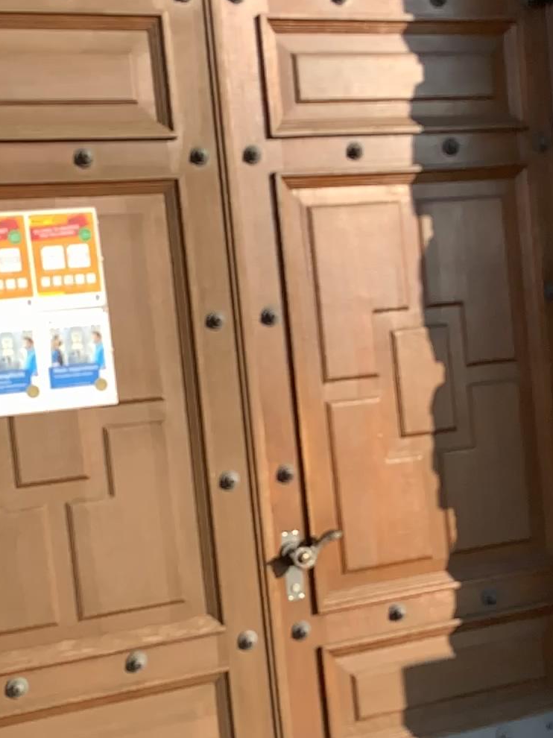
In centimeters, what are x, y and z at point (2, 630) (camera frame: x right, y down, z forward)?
(-82, 78, 350)

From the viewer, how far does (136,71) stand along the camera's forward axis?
369 centimetres

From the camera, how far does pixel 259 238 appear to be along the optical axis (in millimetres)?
3821

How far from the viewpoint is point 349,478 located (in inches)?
155

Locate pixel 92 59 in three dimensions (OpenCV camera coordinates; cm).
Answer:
(-56, -94, 364)

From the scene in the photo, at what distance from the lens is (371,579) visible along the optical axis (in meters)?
3.95

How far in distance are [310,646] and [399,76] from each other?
1923mm

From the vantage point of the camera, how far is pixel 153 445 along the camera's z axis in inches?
145

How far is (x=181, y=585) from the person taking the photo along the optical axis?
371cm

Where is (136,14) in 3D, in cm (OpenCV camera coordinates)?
(-43, -109, 368)

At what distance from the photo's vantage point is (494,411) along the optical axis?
415 centimetres

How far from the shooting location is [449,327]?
4071mm

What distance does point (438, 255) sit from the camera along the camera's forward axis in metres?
4.06
